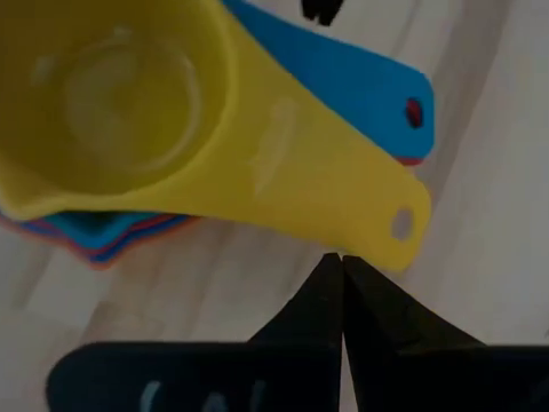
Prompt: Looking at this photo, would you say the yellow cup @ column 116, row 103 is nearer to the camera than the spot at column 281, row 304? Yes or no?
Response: Yes

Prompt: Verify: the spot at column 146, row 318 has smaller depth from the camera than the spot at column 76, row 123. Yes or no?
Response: No

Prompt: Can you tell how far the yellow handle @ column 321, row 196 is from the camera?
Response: I'd say 9.5 cm.

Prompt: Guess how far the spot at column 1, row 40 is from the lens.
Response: About 8.8 cm from the camera.

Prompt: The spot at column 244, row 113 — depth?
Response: Around 8.3 cm.

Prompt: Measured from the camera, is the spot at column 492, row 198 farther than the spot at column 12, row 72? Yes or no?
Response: Yes

